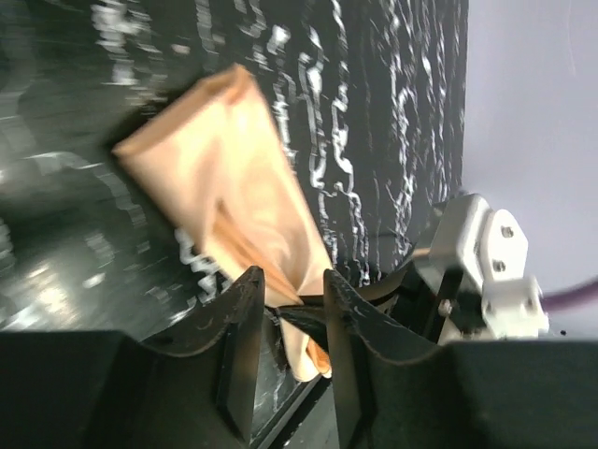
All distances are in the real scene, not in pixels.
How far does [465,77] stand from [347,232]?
41.4cm

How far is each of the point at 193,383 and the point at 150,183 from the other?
0.152 m

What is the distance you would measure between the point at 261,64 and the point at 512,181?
59.9cm

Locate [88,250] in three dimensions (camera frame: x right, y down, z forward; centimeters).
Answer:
(-10.0, 1.0, 17.0)

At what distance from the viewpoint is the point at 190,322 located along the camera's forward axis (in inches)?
3.40

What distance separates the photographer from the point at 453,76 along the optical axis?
21.62 inches

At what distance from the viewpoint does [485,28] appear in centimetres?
57.8

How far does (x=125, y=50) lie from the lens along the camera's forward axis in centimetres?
16.9

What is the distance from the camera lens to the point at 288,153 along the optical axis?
0.895 feet

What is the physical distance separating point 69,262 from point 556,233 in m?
0.767

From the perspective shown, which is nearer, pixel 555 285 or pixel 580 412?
pixel 580 412

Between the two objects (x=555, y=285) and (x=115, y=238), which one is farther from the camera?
(x=555, y=285)

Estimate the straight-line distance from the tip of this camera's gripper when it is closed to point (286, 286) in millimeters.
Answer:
129

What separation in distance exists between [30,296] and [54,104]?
82 mm

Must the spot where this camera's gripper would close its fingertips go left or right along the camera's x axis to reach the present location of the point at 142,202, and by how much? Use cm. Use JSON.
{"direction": "left", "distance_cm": 8.0}

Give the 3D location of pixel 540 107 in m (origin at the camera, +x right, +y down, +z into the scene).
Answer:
(0.391, -0.197, 0.587)

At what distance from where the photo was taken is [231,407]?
0.072 meters

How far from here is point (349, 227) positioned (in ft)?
1.207

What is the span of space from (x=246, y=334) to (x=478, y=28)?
67.5 cm

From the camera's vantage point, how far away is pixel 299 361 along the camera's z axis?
0.301m

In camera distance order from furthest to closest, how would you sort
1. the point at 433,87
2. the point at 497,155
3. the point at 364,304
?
the point at 497,155, the point at 433,87, the point at 364,304

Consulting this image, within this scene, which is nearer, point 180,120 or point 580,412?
point 580,412

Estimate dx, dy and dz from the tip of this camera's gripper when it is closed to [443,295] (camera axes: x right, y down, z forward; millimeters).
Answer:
(63, 9, 5)

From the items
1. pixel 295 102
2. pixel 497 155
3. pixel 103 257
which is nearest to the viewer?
pixel 103 257

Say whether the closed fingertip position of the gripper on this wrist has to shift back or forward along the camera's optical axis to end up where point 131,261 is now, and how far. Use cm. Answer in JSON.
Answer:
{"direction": "forward", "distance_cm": 3.9}

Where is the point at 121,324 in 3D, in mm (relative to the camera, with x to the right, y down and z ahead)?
(-94, 50, 189)

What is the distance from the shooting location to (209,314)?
9.1cm
